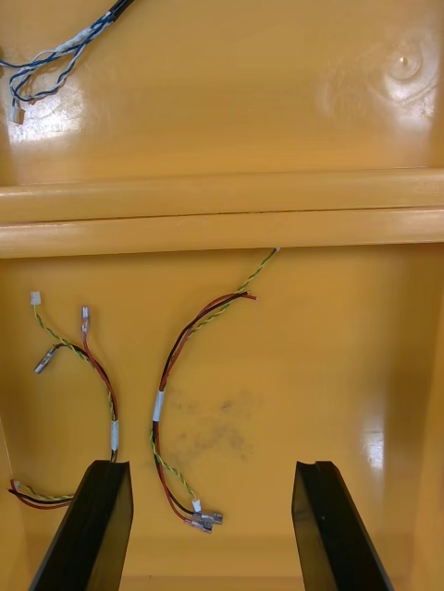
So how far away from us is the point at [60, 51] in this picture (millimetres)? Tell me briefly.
The distance between the lens and the point at [60, 51] is 195 millimetres.
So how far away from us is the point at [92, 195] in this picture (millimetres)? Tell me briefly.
The distance between the lens and the point at [92, 195] is 156 millimetres.
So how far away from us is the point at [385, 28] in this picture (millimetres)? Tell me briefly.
The distance between the lens and the point at [385, 28] is 192 millimetres.
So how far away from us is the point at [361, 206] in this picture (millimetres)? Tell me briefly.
The distance between the lens and the point at [361, 206] is 154 millimetres.
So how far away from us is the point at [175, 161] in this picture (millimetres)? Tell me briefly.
The distance between the lens and the point at [175, 161] is 212 millimetres.
